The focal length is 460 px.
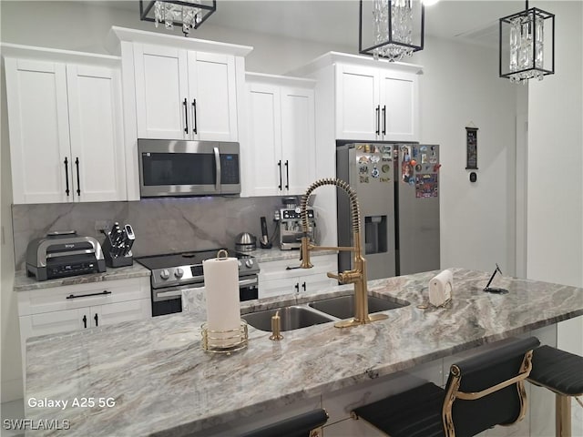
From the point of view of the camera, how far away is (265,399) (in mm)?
1159

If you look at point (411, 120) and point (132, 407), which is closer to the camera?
point (132, 407)

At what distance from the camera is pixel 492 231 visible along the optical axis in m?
5.40

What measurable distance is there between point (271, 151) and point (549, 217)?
223cm

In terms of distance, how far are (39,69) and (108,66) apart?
439mm

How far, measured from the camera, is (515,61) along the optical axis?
2.27m

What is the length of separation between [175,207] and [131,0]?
1615 mm

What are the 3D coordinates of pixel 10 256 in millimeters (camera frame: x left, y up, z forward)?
(2009, -270, 3264)

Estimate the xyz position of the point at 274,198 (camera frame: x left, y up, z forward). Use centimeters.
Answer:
(16, 19, 429)

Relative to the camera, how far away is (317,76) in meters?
4.06

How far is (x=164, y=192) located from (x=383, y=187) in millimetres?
1794

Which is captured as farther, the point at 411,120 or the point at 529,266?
the point at 411,120

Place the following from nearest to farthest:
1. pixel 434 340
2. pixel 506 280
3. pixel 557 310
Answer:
pixel 434 340, pixel 557 310, pixel 506 280

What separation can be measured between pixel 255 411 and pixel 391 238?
2996mm

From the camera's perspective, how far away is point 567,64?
3236mm

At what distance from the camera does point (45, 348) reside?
1.57 meters

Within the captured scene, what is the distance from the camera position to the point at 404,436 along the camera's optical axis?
1.42 meters

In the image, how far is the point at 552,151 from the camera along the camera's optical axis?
11.0ft

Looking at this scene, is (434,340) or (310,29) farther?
(310,29)

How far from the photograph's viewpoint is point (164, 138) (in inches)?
132

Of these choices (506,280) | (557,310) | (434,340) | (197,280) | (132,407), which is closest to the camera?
(132,407)

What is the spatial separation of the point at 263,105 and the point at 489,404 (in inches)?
117

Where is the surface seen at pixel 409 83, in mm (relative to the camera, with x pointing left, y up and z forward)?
(-1094, 1254, 4234)
